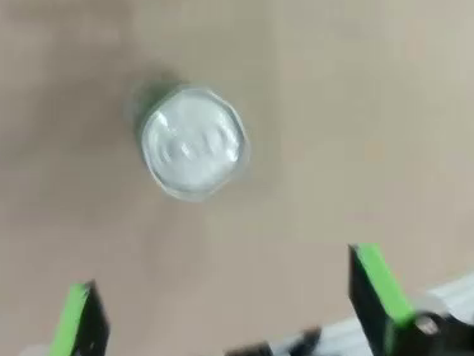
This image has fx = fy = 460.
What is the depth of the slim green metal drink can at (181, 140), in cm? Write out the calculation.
Actual size ≈ 5.0 cm
Edge pixels: (145, 162), (234, 109)
Size in pixels = √((234 - 145)² + (162 - 109)²) = 104 px
Depth = focal length · actual size / size in pixels = 460 · 5.0 / 104 = 22.1 cm
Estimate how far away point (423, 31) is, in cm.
39.0
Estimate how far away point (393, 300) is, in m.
0.103
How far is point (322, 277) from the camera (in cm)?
40.8
